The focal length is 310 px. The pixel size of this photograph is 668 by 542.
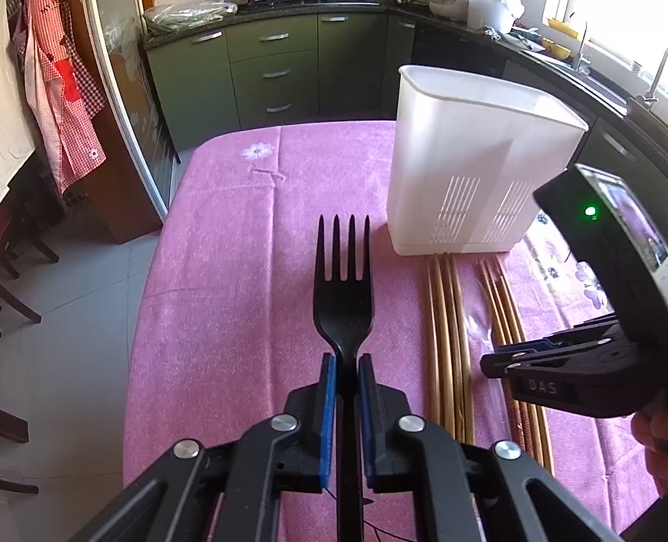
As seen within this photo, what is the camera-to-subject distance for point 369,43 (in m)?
1.412

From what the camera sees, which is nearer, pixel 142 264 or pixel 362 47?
pixel 142 264

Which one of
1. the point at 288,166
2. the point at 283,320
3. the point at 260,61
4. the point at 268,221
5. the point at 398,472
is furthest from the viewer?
the point at 260,61

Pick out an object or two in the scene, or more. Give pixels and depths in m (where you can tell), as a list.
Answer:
- pink tablecloth (227, 259): 0.284 m
- black fork (347, 285)

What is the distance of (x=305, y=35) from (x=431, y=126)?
162.2 centimetres

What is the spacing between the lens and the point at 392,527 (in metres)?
0.152

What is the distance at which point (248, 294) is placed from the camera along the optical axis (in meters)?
0.261

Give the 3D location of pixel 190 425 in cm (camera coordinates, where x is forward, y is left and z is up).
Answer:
(19.3, 10.8, -11.3)

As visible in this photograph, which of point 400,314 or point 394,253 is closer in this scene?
point 400,314

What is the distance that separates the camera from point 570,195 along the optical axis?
0.326 feet

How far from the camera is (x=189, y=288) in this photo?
0.868ft

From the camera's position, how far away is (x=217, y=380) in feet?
0.708

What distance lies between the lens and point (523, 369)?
0.400 ft

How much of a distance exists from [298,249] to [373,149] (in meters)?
0.195

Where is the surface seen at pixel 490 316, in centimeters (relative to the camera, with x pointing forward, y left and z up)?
(24.5, -13.7, -3.9)

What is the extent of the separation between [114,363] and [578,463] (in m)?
1.314

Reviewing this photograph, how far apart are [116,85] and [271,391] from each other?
121.3cm

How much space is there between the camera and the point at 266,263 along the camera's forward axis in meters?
0.280
